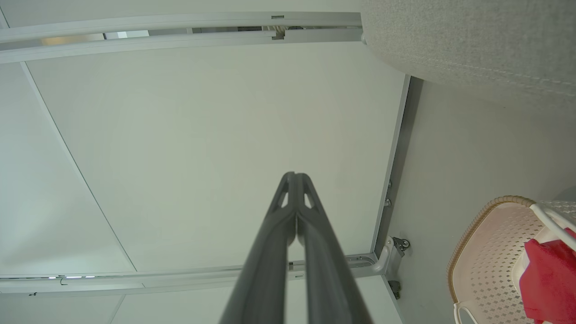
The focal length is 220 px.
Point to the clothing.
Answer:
[550,275]

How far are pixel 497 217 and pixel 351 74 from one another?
1.721 feet

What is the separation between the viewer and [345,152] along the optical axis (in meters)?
0.833

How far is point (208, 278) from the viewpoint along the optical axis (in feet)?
3.435

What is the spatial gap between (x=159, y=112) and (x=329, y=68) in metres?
0.567

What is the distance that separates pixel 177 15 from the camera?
0.604 m

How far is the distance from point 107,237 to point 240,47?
0.997 m

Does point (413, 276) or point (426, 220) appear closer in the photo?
point (426, 220)

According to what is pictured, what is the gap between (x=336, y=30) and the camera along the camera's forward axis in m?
0.645

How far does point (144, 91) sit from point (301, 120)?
51.3 centimetres

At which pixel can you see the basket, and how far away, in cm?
(489,261), 44.2 cm

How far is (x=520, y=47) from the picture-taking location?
0.465 ft

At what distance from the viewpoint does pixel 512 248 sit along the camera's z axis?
1.385 ft

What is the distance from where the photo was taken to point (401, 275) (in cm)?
96.0

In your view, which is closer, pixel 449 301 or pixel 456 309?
pixel 456 309

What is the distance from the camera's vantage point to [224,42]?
0.646m

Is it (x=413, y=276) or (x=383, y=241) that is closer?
(x=413, y=276)

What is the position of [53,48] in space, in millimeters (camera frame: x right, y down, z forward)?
(-687, -333, 611)

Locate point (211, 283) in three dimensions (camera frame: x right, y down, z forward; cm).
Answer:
(-35.8, 56.8, 103.1)
